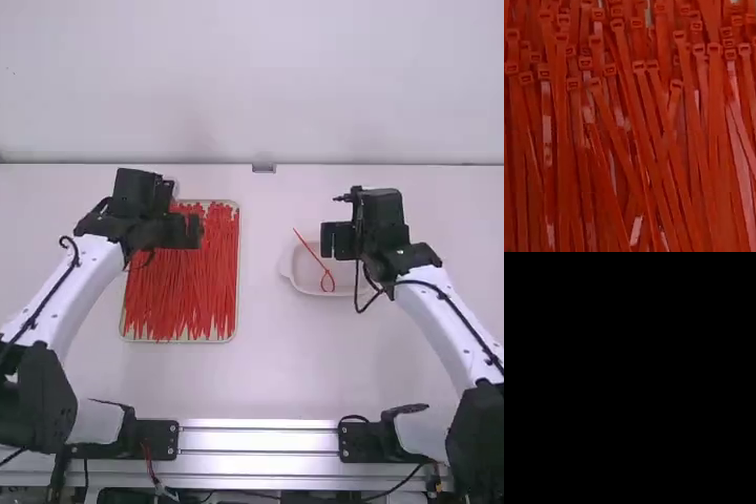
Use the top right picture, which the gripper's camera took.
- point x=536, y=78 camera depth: 260mm.
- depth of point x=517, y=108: 256mm.
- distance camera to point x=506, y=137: 257mm.
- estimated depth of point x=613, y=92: 260mm.
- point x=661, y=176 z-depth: 258mm.
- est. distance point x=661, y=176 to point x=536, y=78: 106mm.
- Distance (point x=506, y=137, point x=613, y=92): 75mm.
